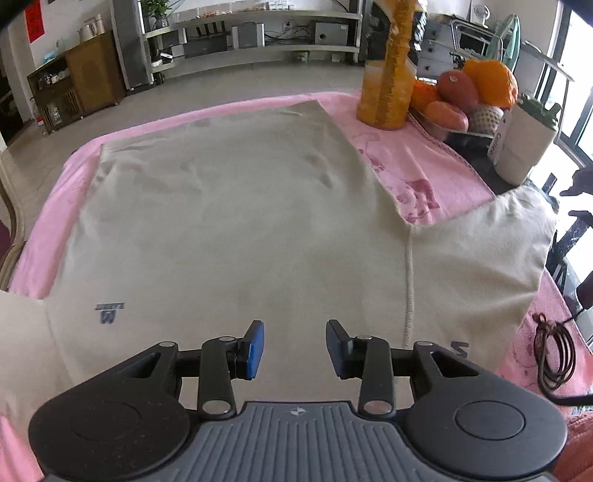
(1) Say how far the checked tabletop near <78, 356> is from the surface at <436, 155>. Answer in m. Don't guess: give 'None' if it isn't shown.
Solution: None
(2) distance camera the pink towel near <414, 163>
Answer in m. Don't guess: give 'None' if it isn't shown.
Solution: 0.334 metres.
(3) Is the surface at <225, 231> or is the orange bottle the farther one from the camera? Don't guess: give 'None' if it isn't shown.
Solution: The orange bottle.
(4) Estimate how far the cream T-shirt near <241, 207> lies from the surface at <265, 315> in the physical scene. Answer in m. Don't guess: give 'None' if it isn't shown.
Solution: 0.122 metres.
